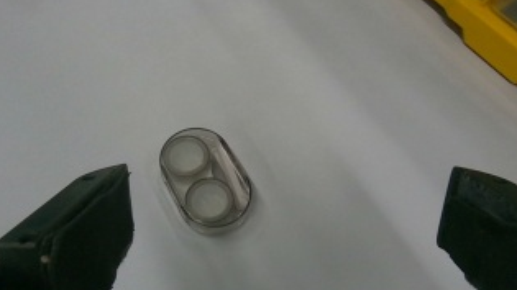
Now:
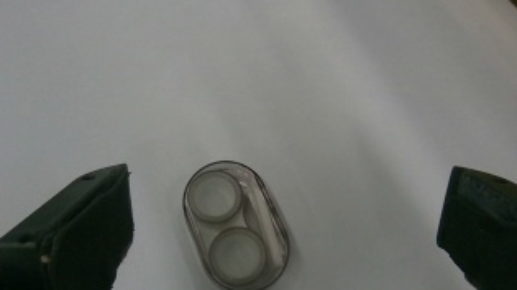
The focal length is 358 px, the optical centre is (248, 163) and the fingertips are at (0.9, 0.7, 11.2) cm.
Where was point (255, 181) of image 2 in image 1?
[219, 142]
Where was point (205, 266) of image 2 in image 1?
[182, 210]
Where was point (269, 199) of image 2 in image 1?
[232, 156]
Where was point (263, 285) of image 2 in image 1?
[231, 220]
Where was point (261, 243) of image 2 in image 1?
[228, 189]
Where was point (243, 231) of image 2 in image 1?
[212, 181]
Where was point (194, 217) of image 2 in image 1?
[170, 173]
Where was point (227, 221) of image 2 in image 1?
[198, 174]
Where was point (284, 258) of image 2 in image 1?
[248, 200]
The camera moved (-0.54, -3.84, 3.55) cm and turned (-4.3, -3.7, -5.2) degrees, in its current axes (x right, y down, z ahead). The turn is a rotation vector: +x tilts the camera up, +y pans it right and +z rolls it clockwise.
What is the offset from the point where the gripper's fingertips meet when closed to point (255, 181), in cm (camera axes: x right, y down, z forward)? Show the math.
Same point in image 1: (219, 142)
Lens distortion: small
Corrected for the turn = (219, 142) rotated by (4.3, 3.7, 5.2) degrees = (245, 113)
Shift in y = 113 - 181 = -68 px
Pixels from centre = 113 - 163 = -50 px
Depth = (focal length * move down - pixels from centre * move ahead) / shift = (358 * (-3.84) - (-50) * 3.55) / (-68) = (-1374.72 - (-177.5)) / (-68) = -1197.22 / (-68) = 17.6 cm
Right of the camera = (x - centre x) * depth / focal length = (255 - 248) * 17.6 / 358 = 0.3 cm
Down from the camera = (y - centre y) * depth / focal length = (181 - 163) * 17.6 / 358 = 0.9 cm
Offset = (right, down, depth) - fingertips = (0.3, 0.9, 17.6) - (0.9, 0.7, 11.2) = (-0.6, 0.2, 6.4) cm
Would the fingertips close on that exact spot? no
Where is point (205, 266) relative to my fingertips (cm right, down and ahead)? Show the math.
Same point in image 1: (182, 210)
Lens distortion: small
Corrected for the turn = (182, 210) rotated by (4.3, 3.7, 5.2) degrees = (203, 178)
Shift in y = 178 - 266 = -88 px
Pixels from centre = 178 - 163 = 15 px
Depth = (focal length * move down - pixels from centre * move ahead) / shift = (358 * (-3.84) - 15 * 3.55) / (-88) = (-1374.72 - 53.25) / (-88) = -1427.97 / (-88) = 16.2 cm
Right of the camera = (x - centre x) * depth / focal length = (205 - 248) * 16.2 / 358 = -1.9 cm
Down from the camera = (y - centre y) * depth / focal length = (266 - 163) * 16.2 / 358 = 4.7 cm
Offset = (right, down, depth) - fingertips = (-1.9, 4.7, 16.2) - (0.9, 0.7, 11.2) = (-2.8, 4.0, 5.0) cm
Would the fingertips close on that exact spot? no
